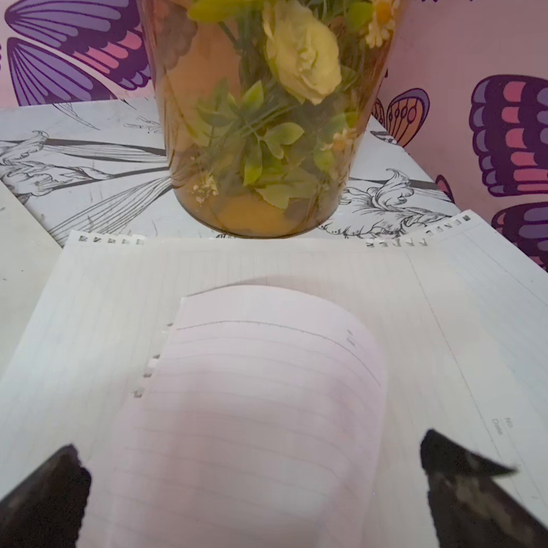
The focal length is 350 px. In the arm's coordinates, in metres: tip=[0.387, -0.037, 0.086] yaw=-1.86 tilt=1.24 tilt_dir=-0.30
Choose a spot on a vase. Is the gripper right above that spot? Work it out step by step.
Vase: pixel (271, 31)
Spot straight below the gripper: (248, 527)
Gap right in the image ≈ 0.004 m
Gap up in the image ≈ 0.156 m
Image right, in the arm's axes = (cos(yaw), sin(yaw)) = (cos(-1.86), sin(-1.86)) = (-0.285, -0.958)
Image up, in the arm's axes = (-sin(yaw), cos(yaw)) = (0.958, -0.285)
Move = gap right × image right + gap up × image up = 0.004 × (-0.285, -0.958) + 0.156 × (0.958, -0.285) = (0.148, -0.048) m
Target = tip + move = (0.387, -0.037) + (0.148, -0.048) = (0.535, -0.085) m
Length of the move = √(0.148² + (-0.048)²) = 0.156 m
Lined up (within 0.02 m)? 0.156 ≥ 0.02, so no
